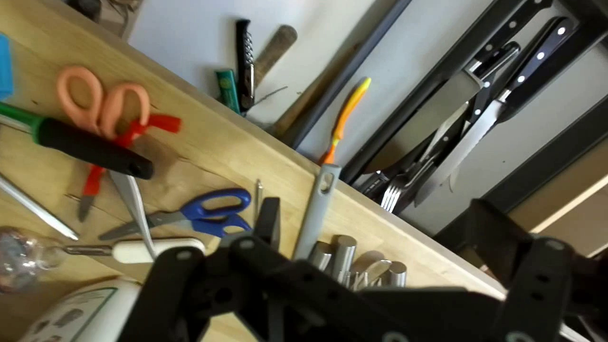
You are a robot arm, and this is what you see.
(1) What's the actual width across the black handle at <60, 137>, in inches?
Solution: Maybe 1.0 in.
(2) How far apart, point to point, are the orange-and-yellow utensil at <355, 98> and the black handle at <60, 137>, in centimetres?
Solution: The distance is about 36.2 cm.
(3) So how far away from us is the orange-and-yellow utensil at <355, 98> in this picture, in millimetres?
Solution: Somewhere near 510 mm.
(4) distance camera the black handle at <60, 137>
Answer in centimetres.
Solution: That's 33.2 cm.
